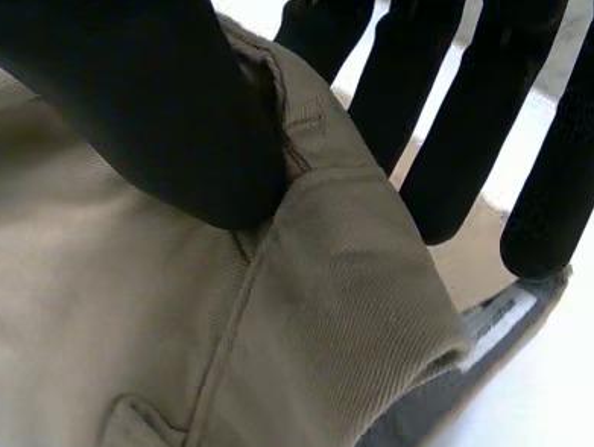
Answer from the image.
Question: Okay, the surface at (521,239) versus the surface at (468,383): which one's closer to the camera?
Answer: The surface at (521,239).

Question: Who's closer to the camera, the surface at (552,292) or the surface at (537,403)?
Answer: The surface at (537,403).

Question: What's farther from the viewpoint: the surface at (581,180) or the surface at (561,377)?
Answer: The surface at (561,377).

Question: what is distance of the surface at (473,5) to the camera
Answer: Around 663 mm.

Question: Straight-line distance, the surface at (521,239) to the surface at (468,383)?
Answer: Around 163 mm.

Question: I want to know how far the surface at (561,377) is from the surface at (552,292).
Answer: Around 66 mm.

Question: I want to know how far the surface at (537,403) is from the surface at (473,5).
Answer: Around 515 mm.

